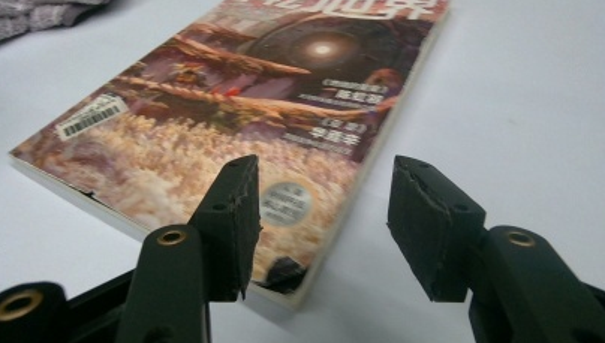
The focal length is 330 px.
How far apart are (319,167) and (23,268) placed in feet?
0.459

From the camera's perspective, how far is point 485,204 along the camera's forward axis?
14.9 centimetres

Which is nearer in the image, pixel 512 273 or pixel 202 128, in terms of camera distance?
pixel 512 273

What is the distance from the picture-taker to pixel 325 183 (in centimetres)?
14.8

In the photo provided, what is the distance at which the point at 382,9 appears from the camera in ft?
0.828

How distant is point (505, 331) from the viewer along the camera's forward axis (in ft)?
0.205

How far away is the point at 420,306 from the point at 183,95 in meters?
0.176

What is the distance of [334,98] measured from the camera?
18.7cm

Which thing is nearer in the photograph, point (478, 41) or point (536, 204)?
point (536, 204)

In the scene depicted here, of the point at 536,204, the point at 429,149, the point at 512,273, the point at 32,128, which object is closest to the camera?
the point at 512,273

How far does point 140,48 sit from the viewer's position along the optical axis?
0.849ft

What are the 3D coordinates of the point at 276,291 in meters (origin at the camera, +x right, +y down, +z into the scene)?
(-0.010, 0.044, 0.119)

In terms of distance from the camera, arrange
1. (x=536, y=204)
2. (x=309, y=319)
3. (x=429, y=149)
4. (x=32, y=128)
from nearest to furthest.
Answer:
(x=309, y=319) < (x=536, y=204) < (x=429, y=149) < (x=32, y=128)

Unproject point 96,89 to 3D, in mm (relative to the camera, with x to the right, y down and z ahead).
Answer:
(-146, -58, 227)

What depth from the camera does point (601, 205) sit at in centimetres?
14.5

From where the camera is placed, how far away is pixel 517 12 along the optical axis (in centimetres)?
25.9

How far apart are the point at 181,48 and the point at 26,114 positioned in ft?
0.367

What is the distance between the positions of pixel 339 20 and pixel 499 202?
175 mm

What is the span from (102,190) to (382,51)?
184 mm

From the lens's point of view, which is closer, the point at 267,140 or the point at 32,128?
the point at 267,140

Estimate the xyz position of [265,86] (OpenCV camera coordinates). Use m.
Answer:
(-0.023, -0.053, 0.203)

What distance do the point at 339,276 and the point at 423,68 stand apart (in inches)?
6.15

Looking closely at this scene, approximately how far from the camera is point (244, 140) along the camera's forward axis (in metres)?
0.174
